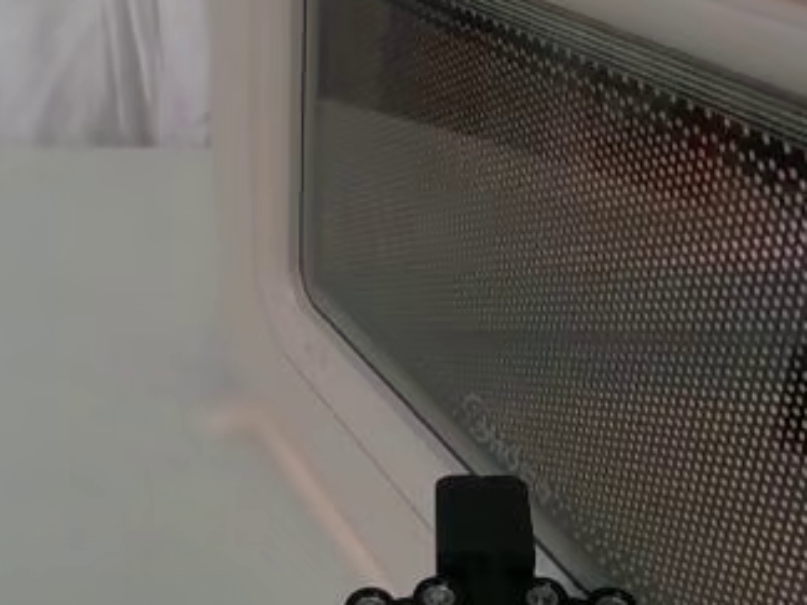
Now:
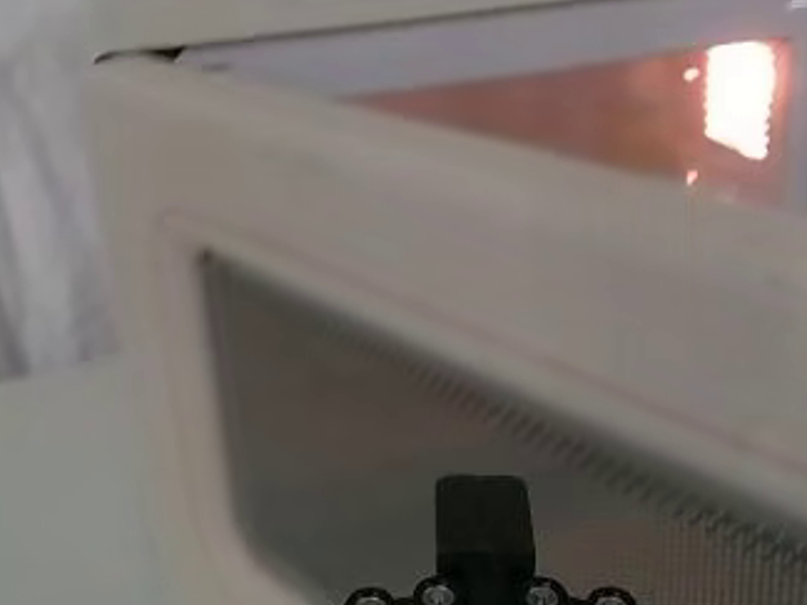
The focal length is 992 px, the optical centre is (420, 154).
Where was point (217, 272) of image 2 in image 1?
out of view
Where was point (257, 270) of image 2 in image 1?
out of view
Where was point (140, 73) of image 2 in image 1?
out of view
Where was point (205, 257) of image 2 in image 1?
out of view
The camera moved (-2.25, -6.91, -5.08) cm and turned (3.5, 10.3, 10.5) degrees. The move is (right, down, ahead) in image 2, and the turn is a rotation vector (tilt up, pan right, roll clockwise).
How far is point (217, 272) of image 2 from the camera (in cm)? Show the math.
In image 1: out of view, so can't triangulate
Estimated depth ≈ 31.7 cm
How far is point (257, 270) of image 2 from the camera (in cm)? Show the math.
In image 1: out of view, so can't triangulate
Estimated depth ≈ 29.6 cm
